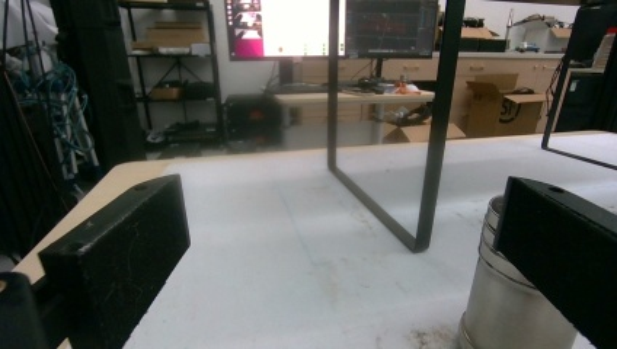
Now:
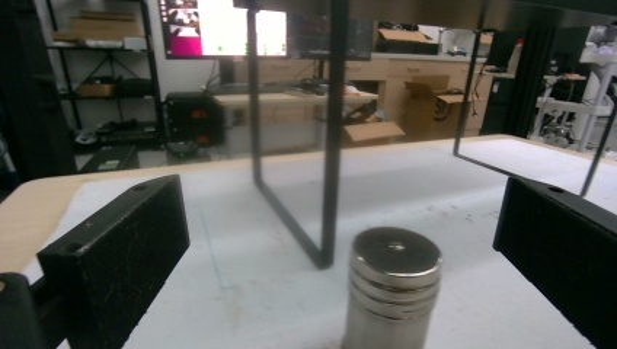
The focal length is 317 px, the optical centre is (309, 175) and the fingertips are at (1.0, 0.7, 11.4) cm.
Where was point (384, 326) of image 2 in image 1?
[523, 298]
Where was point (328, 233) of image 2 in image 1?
[426, 215]
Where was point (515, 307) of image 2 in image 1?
out of view
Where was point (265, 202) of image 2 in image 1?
[343, 187]
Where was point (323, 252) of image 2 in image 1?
[419, 234]
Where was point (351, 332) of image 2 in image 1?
[481, 309]
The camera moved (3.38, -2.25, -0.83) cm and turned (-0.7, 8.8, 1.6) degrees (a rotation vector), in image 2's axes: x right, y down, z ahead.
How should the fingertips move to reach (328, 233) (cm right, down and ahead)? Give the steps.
In image 1: (426, 215)
Lens distortion: small
Corrected for the turn = (426, 215) rotated by (0.7, -8.8, -1.6) degrees = (374, 207)
Parallax in x = 374 − 328 = 46 px
Pixels from centre = 374 − 309 = 65 px
Depth = (focal length × move right − pixels from centre × move ahead) ÷ parallax = (317 × 3.38 − 65 × (-0.83)) ÷ 46 = (1071.46 − (-53.95)) ÷ 46 = 1125.41 ÷ 46 = 24.5 cm
Right of the camera = (x − centre x) × depth ÷ focal length = (328 − 309) × 24.5 ÷ 317 = 1.5 cm
Down from the camera = (y − centre y) × depth ÷ focal length = (233 − 175) × 24.5 ÷ 317 = 4.5 cm
Offset = (right, down, depth) − fingertips = (1.5, 4.5, 24.5) − (1.0, 0.7, 11.4) = (0.5, 3.8, 13.1) cm
Would closing now pinch that exact spot? no
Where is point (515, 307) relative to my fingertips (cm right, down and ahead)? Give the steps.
In image 1: out of view, so can't triangulate
Depth ≈ 21.9 cm
Right of the camera ≈ 14.4 cm
Down from the camera ≈ 9.2 cm
Offset = (right, down, depth) − fingertips = (14.4, 9.2, 21.9) − (1.0, 0.7, 11.4) = (13.4, 8.5, 10.5) cm
Would closing now pinch that exact spot? no
